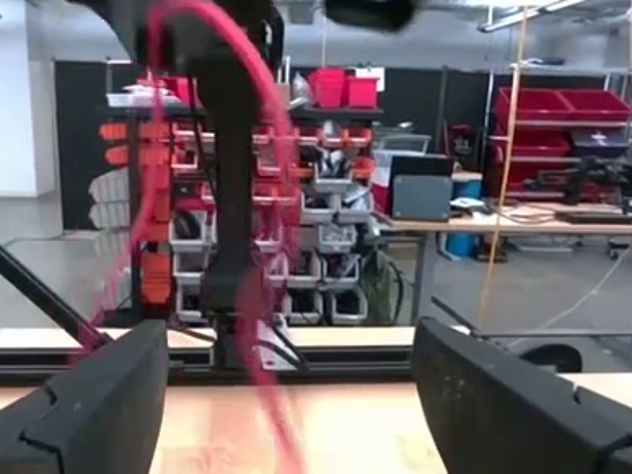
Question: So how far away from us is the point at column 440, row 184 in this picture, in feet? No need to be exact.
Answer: around 7 feet

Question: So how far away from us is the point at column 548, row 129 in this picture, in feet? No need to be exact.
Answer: around 13 feet

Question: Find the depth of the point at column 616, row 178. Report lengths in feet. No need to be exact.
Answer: around 10 feet

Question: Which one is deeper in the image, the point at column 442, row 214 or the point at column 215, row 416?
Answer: the point at column 442, row 214

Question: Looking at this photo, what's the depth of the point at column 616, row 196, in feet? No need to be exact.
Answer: around 9 feet

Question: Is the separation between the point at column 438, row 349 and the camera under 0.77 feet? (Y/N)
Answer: Y

